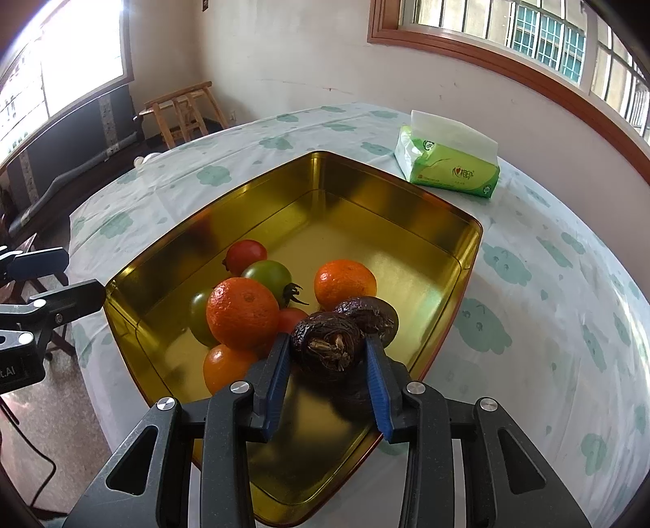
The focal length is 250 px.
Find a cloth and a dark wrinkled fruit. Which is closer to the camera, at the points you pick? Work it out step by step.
Cloth: pixel (529, 310), depth ≈ 17.8 cm
Dark wrinkled fruit: pixel (373, 314), depth ≈ 12.9 cm
Depths: 12.9 < 17.8
Closer: dark wrinkled fruit
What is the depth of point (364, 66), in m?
0.710
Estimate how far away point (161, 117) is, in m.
0.842
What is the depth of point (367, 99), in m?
0.802
